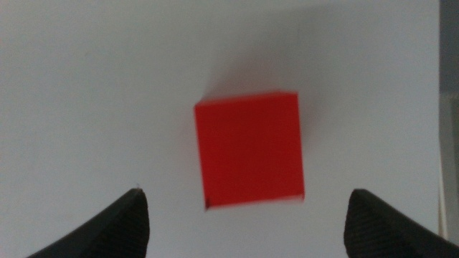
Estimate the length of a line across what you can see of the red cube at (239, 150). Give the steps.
Physical size ≈ 5.0 cm
Edge pixels: (199, 154), (301, 144)
Size in pixels = √((301 - 199)² + (154 - 144)²) = 102 px
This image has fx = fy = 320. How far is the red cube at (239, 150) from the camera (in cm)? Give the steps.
Depth = focal length × physical size / size in pixels = 320 × 5.0 / 102 = 15.7 cm
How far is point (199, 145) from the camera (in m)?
0.16
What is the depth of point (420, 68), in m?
0.20
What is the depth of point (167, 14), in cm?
19.3
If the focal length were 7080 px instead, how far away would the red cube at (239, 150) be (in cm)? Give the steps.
Depth = focal length × physical size / size in pixels = 7080 × 5.0 / 102 = 347.1 cm
